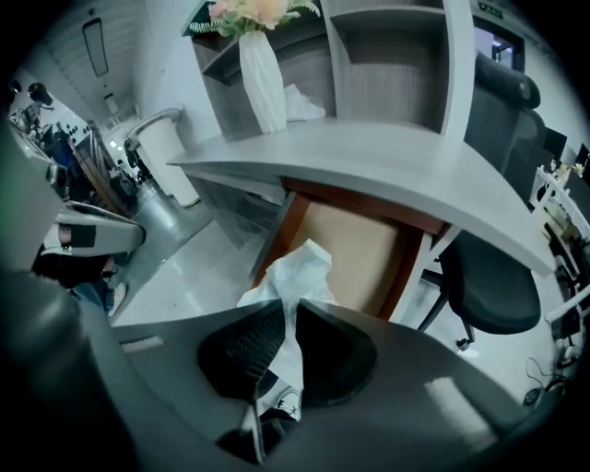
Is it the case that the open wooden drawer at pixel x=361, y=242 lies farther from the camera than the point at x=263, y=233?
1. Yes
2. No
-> 2
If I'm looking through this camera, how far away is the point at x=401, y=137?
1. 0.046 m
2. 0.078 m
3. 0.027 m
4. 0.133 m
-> 4
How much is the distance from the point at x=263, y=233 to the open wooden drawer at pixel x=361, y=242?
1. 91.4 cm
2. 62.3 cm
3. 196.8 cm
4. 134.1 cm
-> 1
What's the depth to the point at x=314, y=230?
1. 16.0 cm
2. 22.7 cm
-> 2
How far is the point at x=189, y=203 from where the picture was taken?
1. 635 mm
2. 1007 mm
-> 2
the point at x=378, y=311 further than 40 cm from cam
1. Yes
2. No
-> 2
